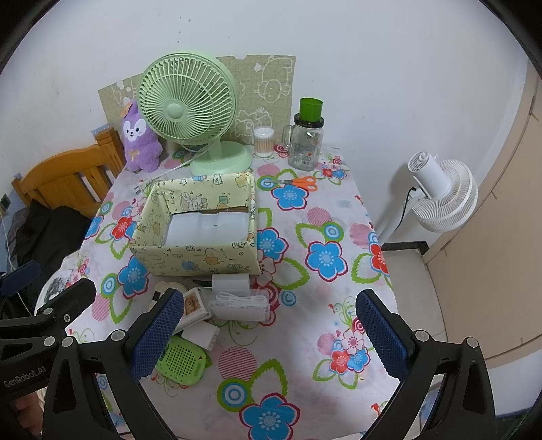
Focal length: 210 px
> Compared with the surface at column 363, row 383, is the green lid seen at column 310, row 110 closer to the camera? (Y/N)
N
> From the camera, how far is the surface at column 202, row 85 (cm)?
27.0
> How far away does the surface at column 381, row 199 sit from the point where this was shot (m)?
0.818
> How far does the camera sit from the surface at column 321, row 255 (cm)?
37.6
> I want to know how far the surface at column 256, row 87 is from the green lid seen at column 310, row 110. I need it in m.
0.186
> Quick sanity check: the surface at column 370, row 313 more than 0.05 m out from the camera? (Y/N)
Y
